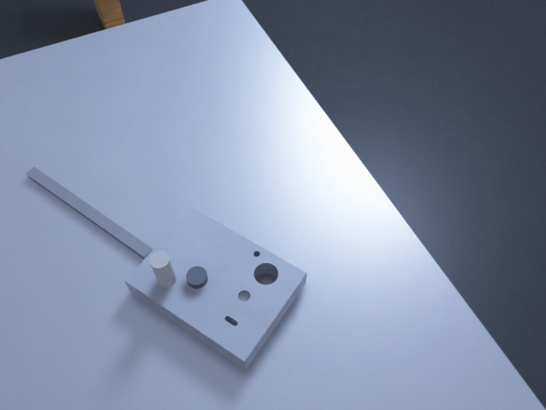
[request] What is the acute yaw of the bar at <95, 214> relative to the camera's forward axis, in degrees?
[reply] approx. 54°
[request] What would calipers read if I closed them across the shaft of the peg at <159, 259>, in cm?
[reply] approx. 1.9 cm
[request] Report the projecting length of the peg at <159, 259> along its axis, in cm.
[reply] approx. 4.2 cm
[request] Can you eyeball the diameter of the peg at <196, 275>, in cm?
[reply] approx. 2.1 cm
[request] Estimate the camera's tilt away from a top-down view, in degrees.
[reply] approx. 35°
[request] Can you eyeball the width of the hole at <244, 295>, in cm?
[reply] approx. 1.2 cm
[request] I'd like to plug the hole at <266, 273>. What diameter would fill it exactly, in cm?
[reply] approx. 2.5 cm
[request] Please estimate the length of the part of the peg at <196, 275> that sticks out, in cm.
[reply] approx. 0.8 cm
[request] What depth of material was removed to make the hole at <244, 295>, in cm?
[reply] approx. 0.5 cm
